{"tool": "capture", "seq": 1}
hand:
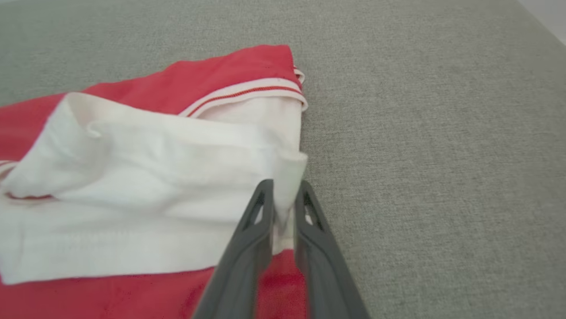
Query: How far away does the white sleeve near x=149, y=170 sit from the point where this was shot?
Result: 4.2 inches
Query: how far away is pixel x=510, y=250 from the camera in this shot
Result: 5.4 inches
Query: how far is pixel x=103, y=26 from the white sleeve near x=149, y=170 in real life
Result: 8.7 inches
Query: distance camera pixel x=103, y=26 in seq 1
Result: 9.8 inches
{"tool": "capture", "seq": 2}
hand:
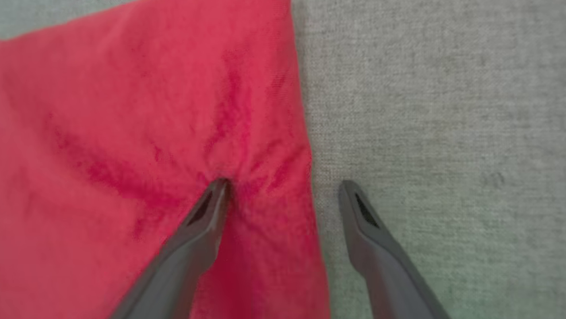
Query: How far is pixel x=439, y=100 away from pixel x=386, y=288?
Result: 2.4 inches
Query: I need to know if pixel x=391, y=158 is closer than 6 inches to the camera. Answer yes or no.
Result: yes
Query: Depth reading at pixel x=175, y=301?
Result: 2.6 inches
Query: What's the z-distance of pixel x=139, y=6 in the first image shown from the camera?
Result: 10.6 inches
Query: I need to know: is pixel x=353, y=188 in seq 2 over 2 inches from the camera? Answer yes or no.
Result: yes
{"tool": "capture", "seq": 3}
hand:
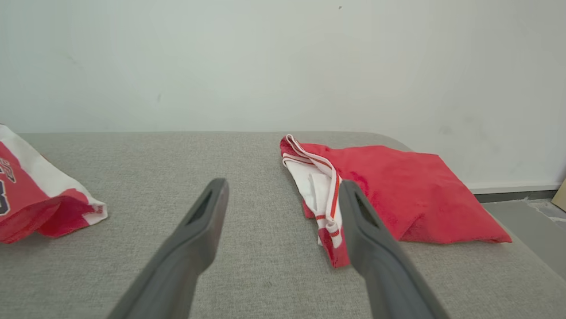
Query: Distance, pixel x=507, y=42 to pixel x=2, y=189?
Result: 36.9 inches
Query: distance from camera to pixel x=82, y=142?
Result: 15.0 inches
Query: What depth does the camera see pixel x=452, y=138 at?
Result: 30.8 inches
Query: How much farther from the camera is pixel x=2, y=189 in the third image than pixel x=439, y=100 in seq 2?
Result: 4.4 inches
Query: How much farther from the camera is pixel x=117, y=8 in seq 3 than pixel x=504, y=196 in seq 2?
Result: 17.0 inches
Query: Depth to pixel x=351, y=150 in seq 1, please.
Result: 6.5 inches
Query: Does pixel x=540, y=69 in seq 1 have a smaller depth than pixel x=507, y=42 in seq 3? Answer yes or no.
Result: yes
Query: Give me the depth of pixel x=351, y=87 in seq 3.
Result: 26.0 inches
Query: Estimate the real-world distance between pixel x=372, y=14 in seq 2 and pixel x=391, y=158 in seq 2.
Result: 2.1 inches
